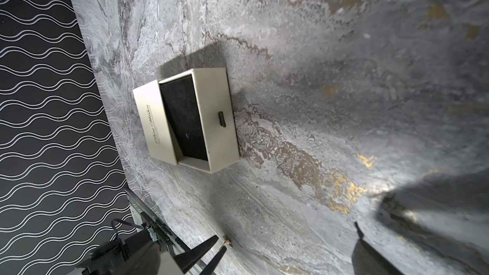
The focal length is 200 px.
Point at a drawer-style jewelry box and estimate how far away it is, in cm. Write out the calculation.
Position in the image: (217, 106)
Edge pixels: (178, 74), (194, 168)
Apparent size = sqrt((194 - 178)**2 + (168 - 74)**2) = 95 px
Real size ~ 7.6 cm
Distance = focal length * real size / apparent size = 200 * 7.6 / 95 = 16.0 cm
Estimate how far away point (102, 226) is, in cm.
66.2
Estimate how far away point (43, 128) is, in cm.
55.6
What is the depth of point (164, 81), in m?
0.171
